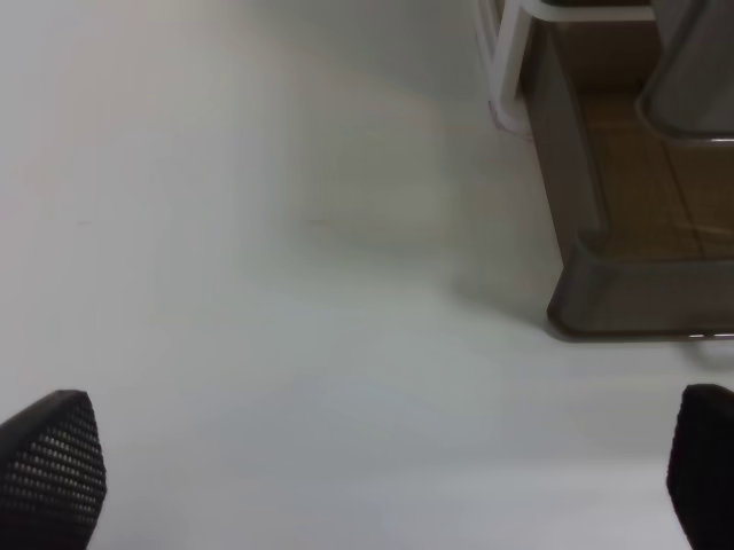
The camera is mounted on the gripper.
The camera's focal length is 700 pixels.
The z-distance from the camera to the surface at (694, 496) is eleven centimetres.
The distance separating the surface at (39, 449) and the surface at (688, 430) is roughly ten centimetres.
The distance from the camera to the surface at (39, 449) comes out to ten centimetres.
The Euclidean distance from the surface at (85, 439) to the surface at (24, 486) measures two centimetres.
